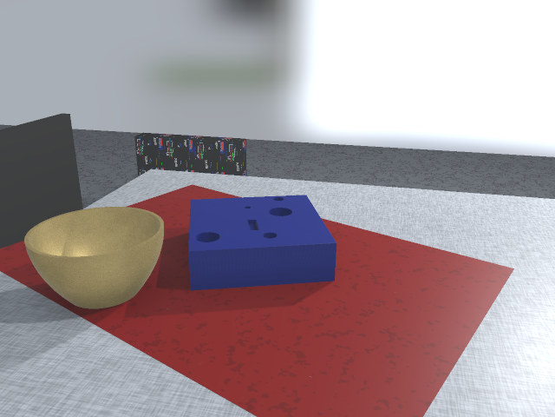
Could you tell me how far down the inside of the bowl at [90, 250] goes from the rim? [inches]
Approximately 2.9 in.
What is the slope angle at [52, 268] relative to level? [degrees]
Approximately 80°.
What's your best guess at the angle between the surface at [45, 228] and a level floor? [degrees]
Approximately 84°.
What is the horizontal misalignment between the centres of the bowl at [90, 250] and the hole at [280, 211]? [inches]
Approximately 9.5 in.
